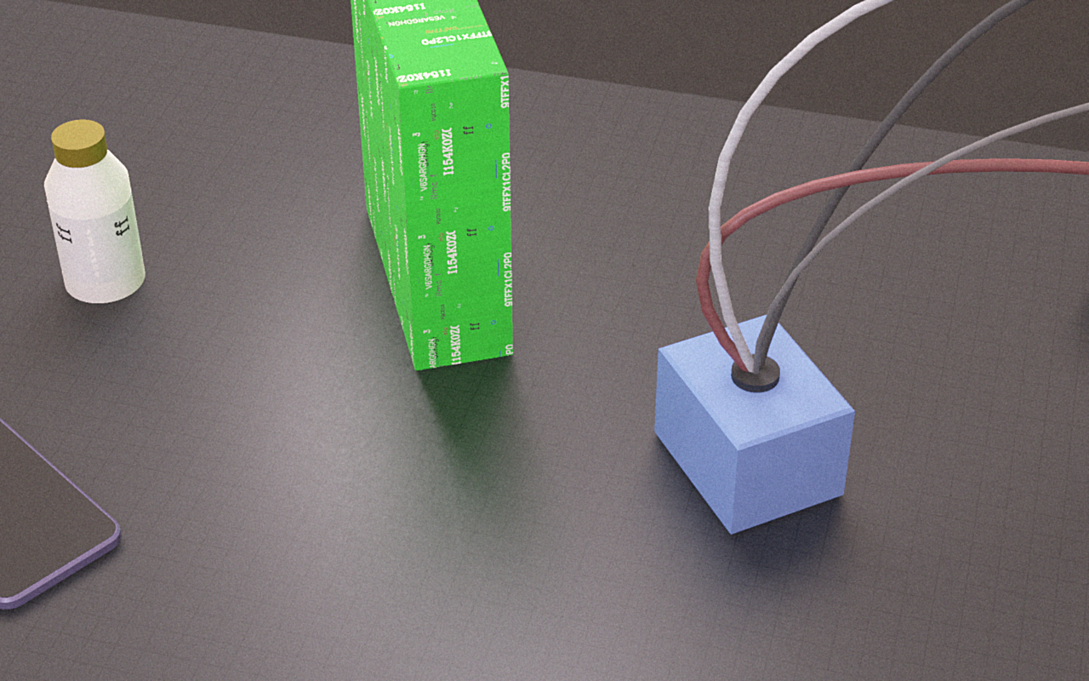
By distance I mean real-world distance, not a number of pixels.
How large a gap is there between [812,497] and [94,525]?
1.242ft

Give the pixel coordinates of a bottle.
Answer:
(93, 215)

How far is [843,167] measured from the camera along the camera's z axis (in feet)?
4.216

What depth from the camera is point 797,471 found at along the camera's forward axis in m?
1.025

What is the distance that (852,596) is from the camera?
39.46 inches

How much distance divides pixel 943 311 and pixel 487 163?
0.999ft

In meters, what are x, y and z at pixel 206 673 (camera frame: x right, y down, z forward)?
(-0.166, 0.163, 0.965)

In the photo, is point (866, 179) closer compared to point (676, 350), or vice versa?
point (866, 179)

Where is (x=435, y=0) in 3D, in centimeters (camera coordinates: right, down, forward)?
(-6.0, -18.5, 107.2)

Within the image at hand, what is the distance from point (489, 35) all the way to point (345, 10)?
69.76 inches

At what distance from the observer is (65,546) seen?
101.8 cm

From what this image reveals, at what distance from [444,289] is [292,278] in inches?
5.47

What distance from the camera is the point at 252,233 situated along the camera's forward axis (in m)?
1.232

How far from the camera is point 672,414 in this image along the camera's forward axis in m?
1.060

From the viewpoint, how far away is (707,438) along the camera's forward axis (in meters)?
1.025

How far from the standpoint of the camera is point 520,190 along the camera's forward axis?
1.267 meters

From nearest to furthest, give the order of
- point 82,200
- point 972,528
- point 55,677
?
point 55,677 → point 972,528 → point 82,200

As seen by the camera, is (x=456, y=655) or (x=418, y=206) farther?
(x=418, y=206)
